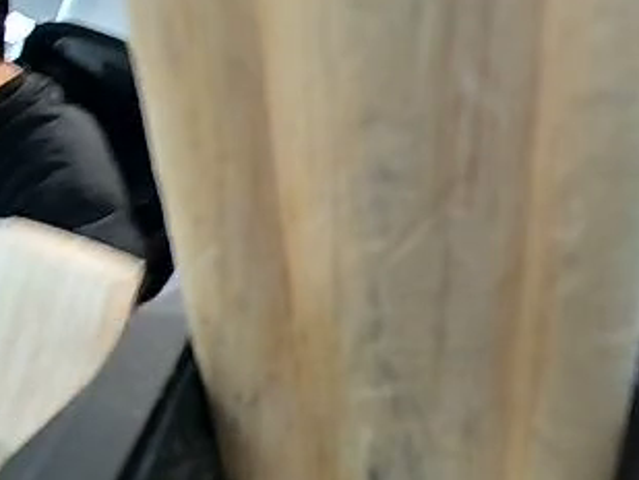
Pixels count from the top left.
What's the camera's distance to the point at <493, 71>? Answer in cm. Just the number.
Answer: 5.1
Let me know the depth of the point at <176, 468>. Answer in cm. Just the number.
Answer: 6.5
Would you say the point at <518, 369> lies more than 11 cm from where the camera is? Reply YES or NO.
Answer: NO
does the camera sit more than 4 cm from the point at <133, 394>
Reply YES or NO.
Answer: YES
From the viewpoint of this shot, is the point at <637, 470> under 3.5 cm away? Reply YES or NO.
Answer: NO
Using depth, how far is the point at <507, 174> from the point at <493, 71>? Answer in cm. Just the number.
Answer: 0.9
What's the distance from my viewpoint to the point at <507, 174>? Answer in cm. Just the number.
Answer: 5.4
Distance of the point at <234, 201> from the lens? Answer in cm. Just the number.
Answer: 6.1
